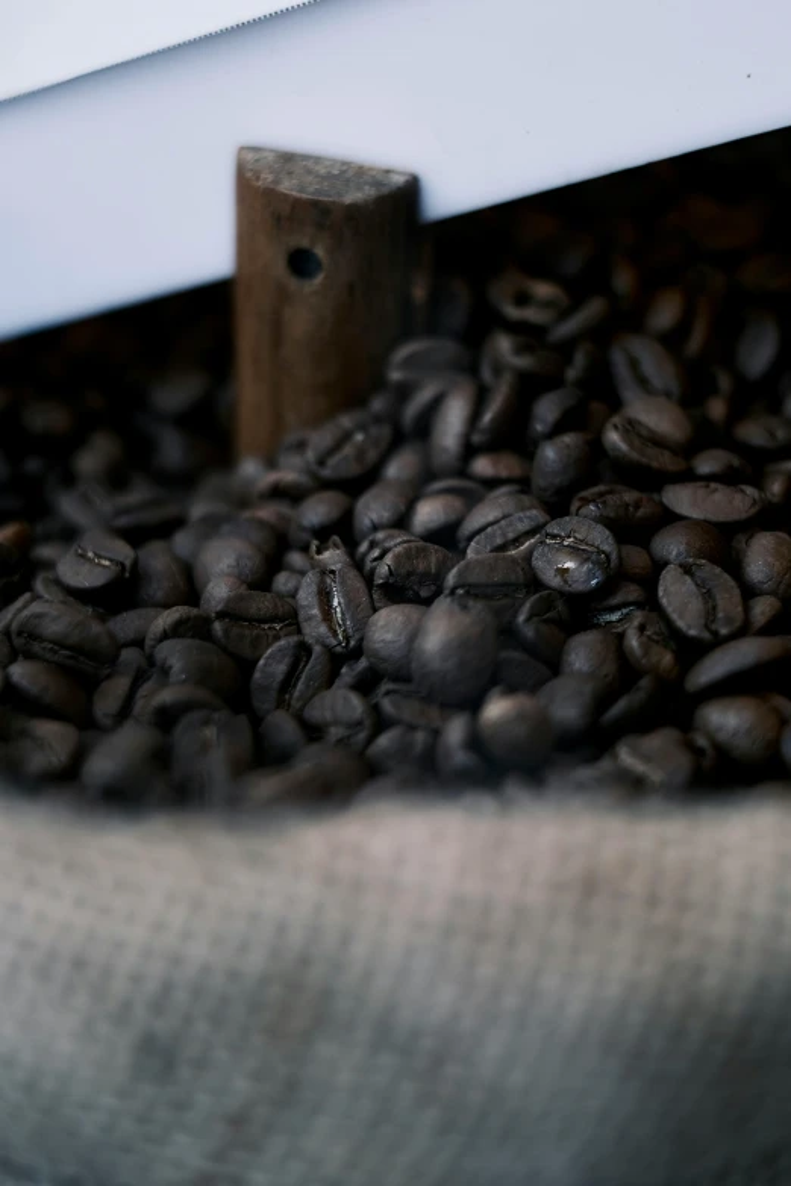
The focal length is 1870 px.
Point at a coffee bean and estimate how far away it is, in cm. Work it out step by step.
Position in the image: (712, 502)
Endpoints: (662, 497), (762, 505)
Apparent size = √((762 - 662)² + (505 - 497)²) = 100 px
True size ≈ 1.2 cm
Distance from the camera = focal length × true size / apparent size = 1870 × 1.2 / 100 = 22.4 cm
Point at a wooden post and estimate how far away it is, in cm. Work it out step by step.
Position in the image: (314, 285)
Endpoints: (268, 452), (338, 161)
Apparent size = √((338 - 268)² + (452 - 161)²) = 299 px
True size ≈ 3.9 cm
Distance from the camera = focal length × true size / apparent size = 1870 × 3.9 / 299 = 24.4 cm
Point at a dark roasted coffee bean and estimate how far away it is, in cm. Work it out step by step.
Position in the image: (64, 638)
Endpoints: (14, 620), (115, 655)
Apparent size = √((115 - 14)² + (655 - 620)²) = 107 px
True size ≈ 1.2 cm
Distance from the camera = focal length × true size / apparent size = 1870 × 1.2 / 107 = 21.0 cm
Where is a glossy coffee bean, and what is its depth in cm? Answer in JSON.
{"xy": [575, 556], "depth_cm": 21.2}
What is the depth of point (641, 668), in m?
0.20
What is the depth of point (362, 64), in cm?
22.6
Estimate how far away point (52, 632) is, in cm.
21.2
